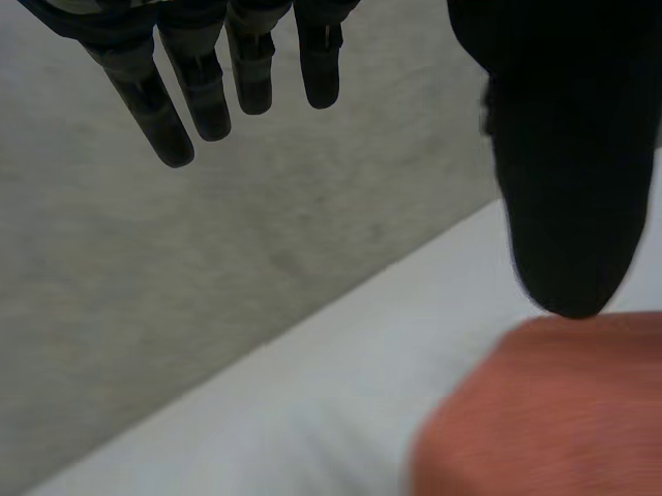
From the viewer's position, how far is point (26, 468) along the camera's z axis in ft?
1.77

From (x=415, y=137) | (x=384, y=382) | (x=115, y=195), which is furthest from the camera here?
(x=415, y=137)

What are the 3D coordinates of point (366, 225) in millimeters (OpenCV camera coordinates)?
(62, -46, 733)

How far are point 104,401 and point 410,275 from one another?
49.1 centimetres

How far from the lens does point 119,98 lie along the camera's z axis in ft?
1.89

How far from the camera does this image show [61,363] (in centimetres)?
55.2

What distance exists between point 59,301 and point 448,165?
0.69 meters

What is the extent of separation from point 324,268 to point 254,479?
0.40 metres

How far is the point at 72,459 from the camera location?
56.0 centimetres

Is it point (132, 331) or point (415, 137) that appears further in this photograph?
point (415, 137)

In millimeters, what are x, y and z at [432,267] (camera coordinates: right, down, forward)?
(162, 25, 654)

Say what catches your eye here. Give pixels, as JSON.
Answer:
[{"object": "towel", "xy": [548, 412]}]

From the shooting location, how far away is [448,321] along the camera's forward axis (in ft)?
1.54

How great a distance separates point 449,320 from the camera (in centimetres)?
47.1

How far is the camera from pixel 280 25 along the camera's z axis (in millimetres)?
668

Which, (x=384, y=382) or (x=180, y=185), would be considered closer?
(x=384, y=382)

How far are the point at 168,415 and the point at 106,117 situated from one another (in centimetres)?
43.2

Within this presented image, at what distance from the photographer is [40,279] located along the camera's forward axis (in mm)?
542
